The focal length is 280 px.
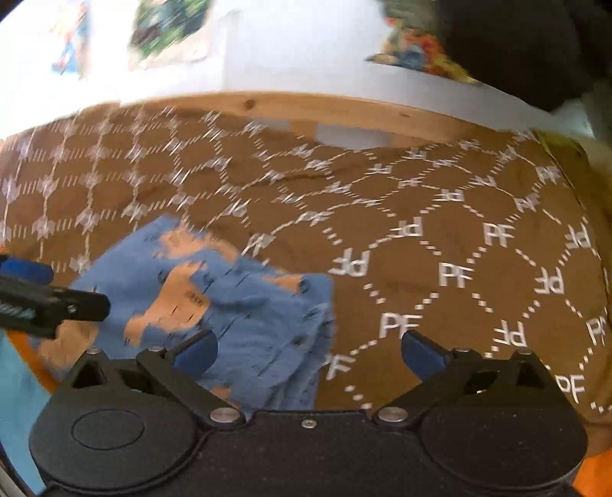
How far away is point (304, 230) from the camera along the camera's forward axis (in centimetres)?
29.3

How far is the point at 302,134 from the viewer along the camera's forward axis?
1.582 ft

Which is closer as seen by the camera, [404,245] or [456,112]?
[404,245]

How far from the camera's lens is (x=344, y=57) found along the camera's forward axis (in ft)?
1.485

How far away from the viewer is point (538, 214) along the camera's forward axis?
0.236 m

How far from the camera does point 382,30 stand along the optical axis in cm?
40.9

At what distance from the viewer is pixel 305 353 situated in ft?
0.602

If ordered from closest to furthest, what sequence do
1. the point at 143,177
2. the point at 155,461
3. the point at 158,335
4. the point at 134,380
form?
the point at 155,461 → the point at 134,380 → the point at 158,335 → the point at 143,177

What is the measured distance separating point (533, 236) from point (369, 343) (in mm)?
203

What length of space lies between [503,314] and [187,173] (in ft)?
1.491

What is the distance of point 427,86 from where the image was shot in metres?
0.449

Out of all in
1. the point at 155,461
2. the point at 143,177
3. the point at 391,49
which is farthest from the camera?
the point at 391,49

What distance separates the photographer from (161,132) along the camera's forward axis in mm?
431

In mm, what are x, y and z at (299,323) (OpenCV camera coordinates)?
(-8, 42, 200)

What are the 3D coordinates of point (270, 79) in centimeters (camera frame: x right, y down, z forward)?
(-8.3, -38.0, 49.5)

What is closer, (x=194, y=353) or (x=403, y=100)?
(x=194, y=353)

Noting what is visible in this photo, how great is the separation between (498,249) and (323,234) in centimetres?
17.7

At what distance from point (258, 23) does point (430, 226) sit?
54.6cm

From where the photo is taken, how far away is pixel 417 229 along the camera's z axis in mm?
271

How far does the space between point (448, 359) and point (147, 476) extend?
0.302 ft

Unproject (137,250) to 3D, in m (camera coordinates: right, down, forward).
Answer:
(-0.159, -0.013, 0.227)

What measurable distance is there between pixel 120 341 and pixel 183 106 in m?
0.507
